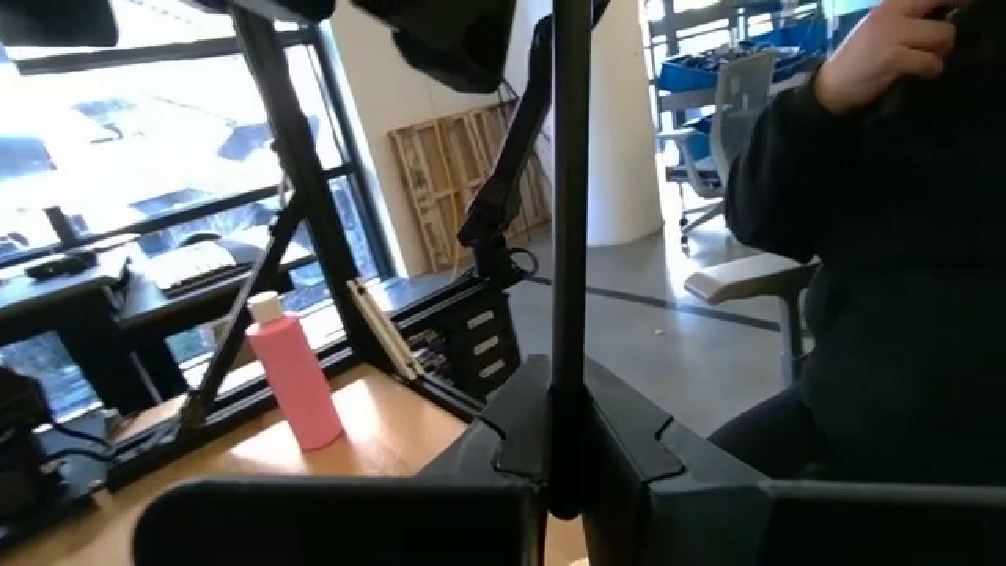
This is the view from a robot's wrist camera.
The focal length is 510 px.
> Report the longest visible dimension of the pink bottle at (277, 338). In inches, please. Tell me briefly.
Around 6.6 in, longest side.
